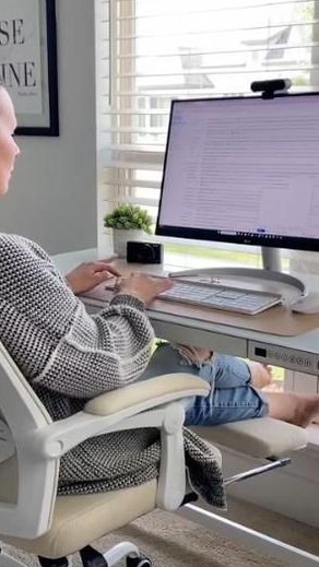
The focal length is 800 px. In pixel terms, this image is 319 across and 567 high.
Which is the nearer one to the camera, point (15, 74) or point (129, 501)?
point (129, 501)

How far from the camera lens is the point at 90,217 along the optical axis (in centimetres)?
269

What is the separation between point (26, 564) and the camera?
82.5 inches

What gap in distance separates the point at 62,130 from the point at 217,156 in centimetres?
93

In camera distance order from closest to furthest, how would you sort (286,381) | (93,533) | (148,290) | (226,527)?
(93,533)
(148,290)
(226,527)
(286,381)

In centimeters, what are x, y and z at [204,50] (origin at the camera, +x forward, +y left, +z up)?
(242, -13, 69)

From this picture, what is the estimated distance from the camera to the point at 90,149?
104 inches

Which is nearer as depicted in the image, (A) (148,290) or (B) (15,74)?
(A) (148,290)

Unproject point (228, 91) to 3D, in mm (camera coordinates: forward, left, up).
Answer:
(2393, -204, 565)

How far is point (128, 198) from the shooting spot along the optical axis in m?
2.65

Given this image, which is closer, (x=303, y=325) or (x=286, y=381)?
(x=303, y=325)

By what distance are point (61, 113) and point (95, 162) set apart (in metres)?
0.22

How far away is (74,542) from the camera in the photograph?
1340mm

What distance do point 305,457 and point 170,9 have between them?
55.2 inches

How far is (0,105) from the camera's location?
4.96 feet

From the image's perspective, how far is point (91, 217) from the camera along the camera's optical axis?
2683 millimetres

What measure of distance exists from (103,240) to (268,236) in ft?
3.16

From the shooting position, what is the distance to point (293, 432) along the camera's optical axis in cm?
174

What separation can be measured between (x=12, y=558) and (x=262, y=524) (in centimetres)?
78

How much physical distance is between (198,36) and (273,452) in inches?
52.5

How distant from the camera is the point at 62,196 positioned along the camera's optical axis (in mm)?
2766

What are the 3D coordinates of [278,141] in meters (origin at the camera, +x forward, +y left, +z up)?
(1.82, -0.27, 0.32)

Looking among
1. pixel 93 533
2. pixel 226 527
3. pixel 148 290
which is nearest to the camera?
pixel 93 533
